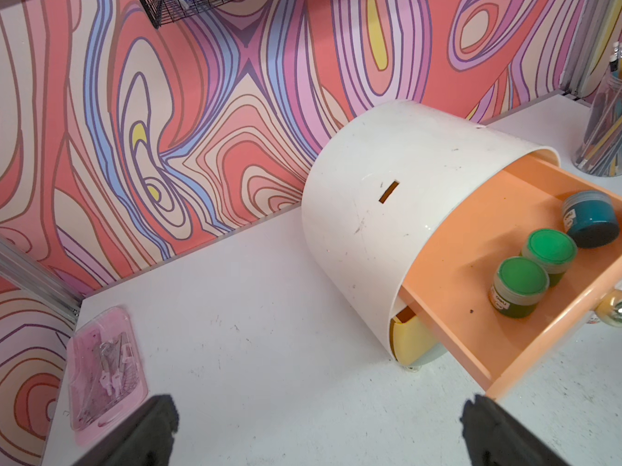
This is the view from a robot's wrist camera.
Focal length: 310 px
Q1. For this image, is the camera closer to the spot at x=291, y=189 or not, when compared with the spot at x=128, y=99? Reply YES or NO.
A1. NO.

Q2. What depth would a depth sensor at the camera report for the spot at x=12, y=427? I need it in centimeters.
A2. 47.2

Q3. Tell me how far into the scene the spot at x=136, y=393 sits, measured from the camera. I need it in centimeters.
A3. 46.5

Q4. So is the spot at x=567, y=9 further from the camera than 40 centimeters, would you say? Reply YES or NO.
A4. YES.

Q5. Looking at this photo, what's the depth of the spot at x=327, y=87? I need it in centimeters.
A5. 57.9

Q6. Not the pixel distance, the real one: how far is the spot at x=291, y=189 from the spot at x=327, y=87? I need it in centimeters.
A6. 20.3

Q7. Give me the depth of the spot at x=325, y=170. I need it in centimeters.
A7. 33.6

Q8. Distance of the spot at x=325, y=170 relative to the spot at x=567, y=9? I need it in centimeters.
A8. 67.3

